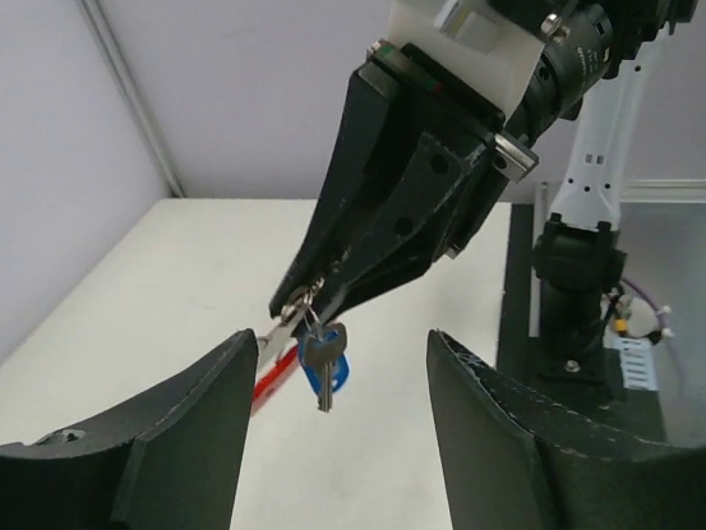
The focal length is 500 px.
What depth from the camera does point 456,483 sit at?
10.9 centimetres

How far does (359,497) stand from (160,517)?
45.8cm

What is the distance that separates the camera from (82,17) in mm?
819

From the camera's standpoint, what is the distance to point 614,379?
53.4cm

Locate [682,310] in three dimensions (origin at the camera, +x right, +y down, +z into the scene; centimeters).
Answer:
(39.3, 5.5, 59.6)

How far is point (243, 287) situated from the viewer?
30.03 inches

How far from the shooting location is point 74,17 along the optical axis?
805 mm

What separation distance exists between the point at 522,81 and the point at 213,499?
159 mm

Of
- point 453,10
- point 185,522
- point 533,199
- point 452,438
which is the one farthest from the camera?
point 533,199

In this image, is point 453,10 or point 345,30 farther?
point 345,30

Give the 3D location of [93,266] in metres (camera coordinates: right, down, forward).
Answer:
(-0.457, 0.002, 0.871)

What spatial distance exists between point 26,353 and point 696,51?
1021 millimetres

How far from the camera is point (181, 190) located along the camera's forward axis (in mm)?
1050

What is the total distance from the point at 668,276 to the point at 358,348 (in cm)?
40.8

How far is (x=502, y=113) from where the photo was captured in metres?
0.181

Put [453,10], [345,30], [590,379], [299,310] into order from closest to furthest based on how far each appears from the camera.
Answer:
[453,10] < [299,310] < [590,379] < [345,30]

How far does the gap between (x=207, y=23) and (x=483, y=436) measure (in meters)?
0.869

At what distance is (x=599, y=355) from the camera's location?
0.559 metres

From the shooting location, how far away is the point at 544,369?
0.559 meters

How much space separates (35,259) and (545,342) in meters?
0.746

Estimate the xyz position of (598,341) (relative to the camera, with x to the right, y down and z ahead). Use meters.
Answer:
(0.278, 0.087, 0.566)

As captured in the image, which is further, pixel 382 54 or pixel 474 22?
pixel 382 54

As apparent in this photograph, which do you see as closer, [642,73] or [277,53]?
[642,73]
